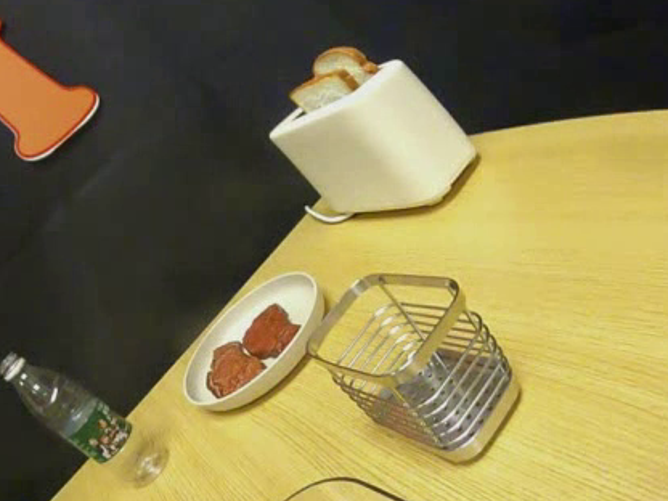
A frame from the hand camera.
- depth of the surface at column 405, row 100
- About 53.6 centimeters.
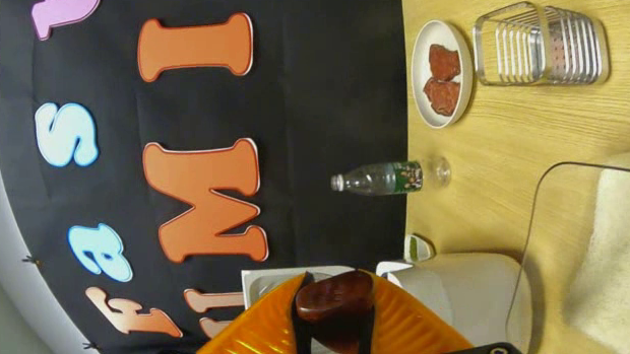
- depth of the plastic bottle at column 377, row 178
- About 57.3 centimeters.
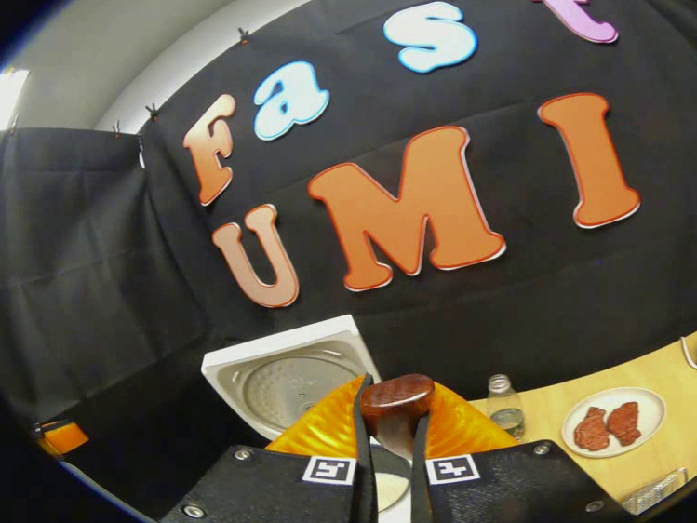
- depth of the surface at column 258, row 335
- About 100.7 centimeters.
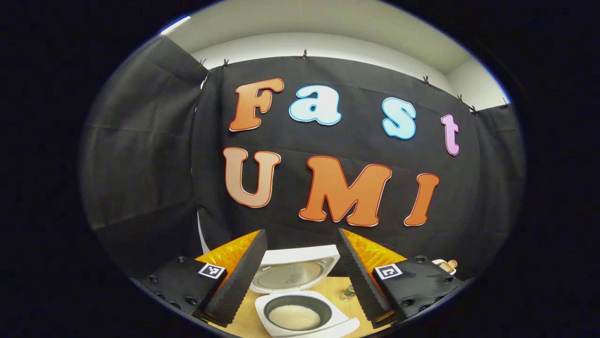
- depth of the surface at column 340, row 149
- About 60.9 centimeters.
